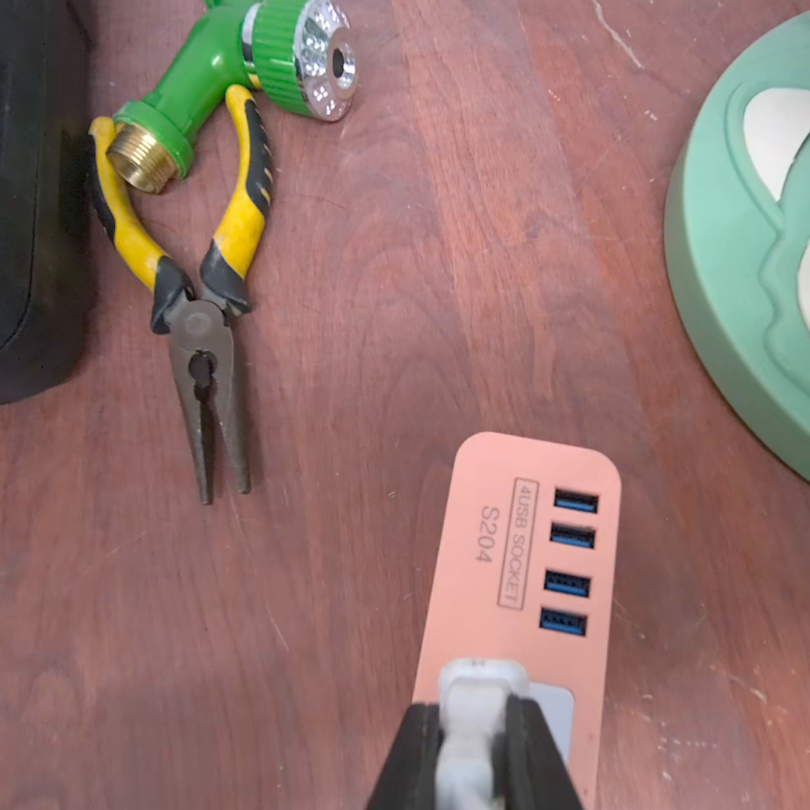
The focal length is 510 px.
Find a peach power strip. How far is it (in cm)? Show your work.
Position in the image: (532, 511)
Opposite edges: (428, 610), (609, 629)
Span in pixels = √((609 − 428)² + (629 − 610)²) = 182 px
True span ≈ 5.2 cm
Distance = focal length × true span ÷ span in pixels = 510 × 5.2 ÷ 182 = 14.6 cm
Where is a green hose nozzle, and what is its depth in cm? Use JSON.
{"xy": [275, 45], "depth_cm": 20.5}
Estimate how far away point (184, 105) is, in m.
0.215
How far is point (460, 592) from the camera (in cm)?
14.6
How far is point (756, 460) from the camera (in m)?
0.186
